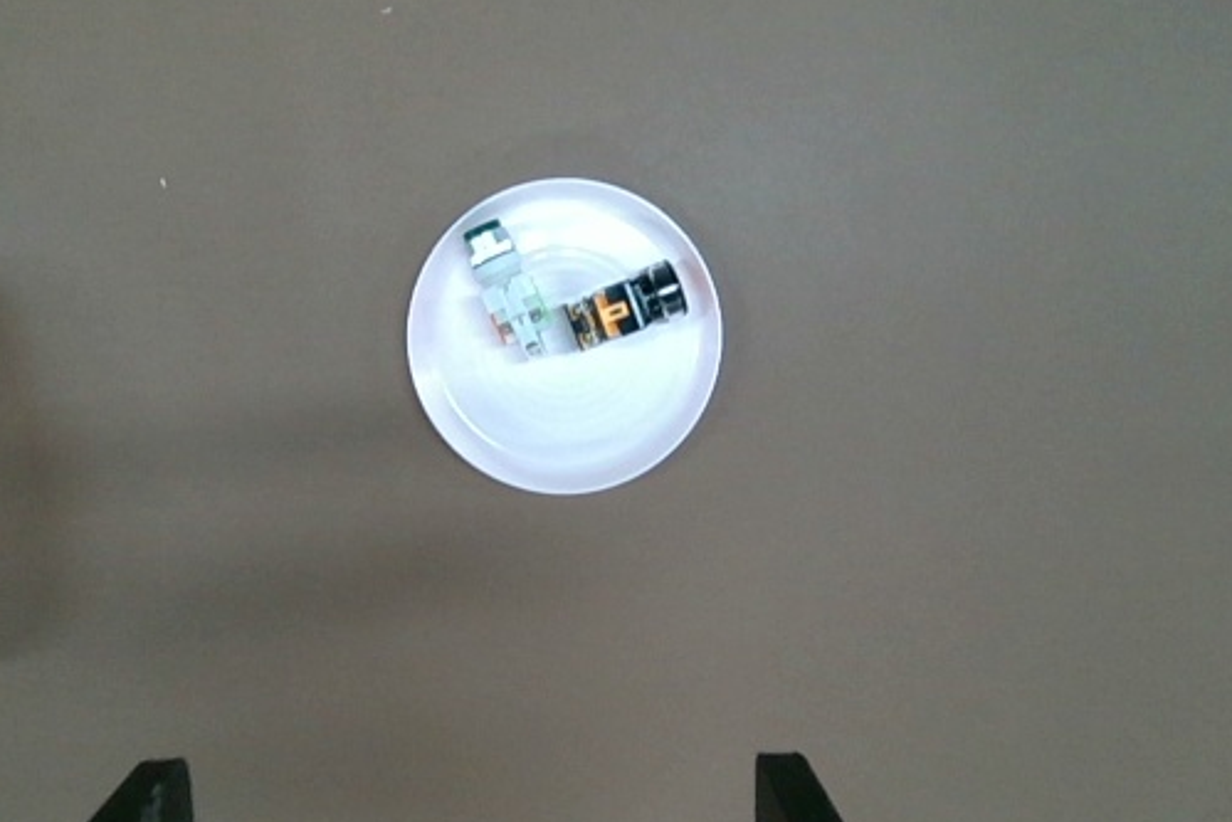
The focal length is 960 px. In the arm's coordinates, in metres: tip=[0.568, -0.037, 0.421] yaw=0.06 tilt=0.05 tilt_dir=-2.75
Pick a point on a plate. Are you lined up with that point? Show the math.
Plate: at (571, 420)
Where the gripper would land: (542, 433)
Error right in the image ≈ 0.018 m
Error up in the image ≈ 0.008 m
Image right, in the arm's axes = (cos(yaw), sin(yaw)) = (cos(0.06), sin(0.06)) = (0.998, 0.060)
Image up, in the arm's axes = (-sin(yaw), cos(yaw)) = (-0.060, 0.998)
Move = error right * image right + error up * image up = 0.018 * (0.998, 0.060) + 0.008 * (-0.060, 0.998) = (0.017, 0.009) m
Target = tip + move = (0.568, -0.037) + (0.017, 0.009) = (0.585, -0.028) m
Length of the move = sqrt(0.017^2 + 0.009^2) = 0.019 m
Lined up (within 0.02 m)? 0.019 < 0.02, so yes
